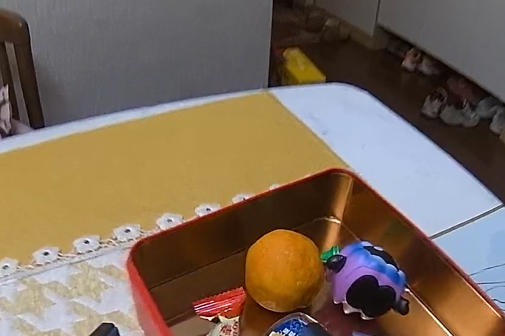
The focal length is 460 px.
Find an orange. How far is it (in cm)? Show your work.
Pixel: (284, 269)
Opposite edges: (284, 230), (284, 312)
Span in pixels = 312 - 230 = 82 px
Physical span ≈ 5.3 cm
Distance from the camera = focal length * physical span / span in pixels = 460 * 5.3 / 82 = 29.7 cm
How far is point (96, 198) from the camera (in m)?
0.402
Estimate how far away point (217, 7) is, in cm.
115.1
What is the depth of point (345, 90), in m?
0.560
